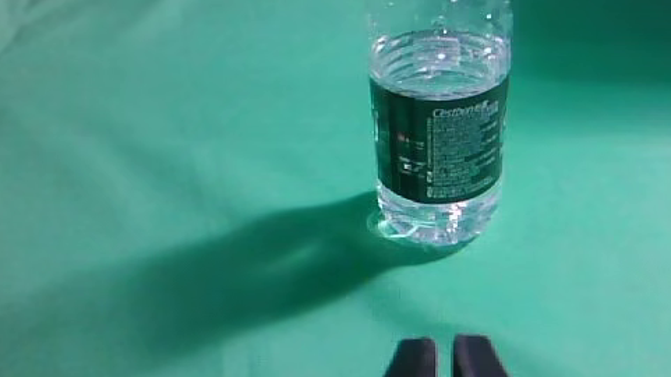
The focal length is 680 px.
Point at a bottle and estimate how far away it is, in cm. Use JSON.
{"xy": [440, 11], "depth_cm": 26.1}
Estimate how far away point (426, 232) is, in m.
0.318
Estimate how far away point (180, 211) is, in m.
0.350
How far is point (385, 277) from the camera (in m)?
0.314
